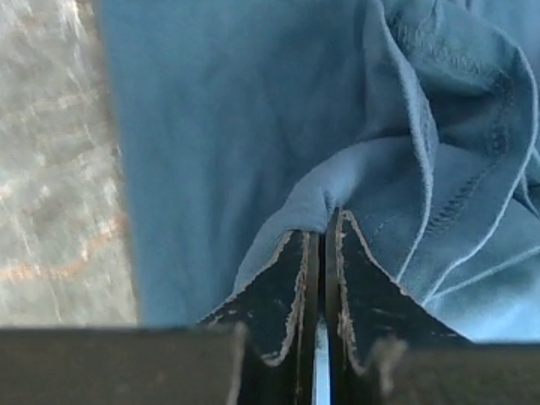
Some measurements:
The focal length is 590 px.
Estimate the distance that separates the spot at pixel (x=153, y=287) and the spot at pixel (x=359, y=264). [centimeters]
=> 11.8
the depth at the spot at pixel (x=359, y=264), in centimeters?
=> 10.5
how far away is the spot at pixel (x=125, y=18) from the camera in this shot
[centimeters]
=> 16.9
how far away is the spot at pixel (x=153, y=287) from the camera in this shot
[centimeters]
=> 20.8
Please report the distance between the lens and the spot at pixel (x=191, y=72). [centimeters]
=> 18.0
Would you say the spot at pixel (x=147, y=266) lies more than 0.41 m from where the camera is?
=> No.
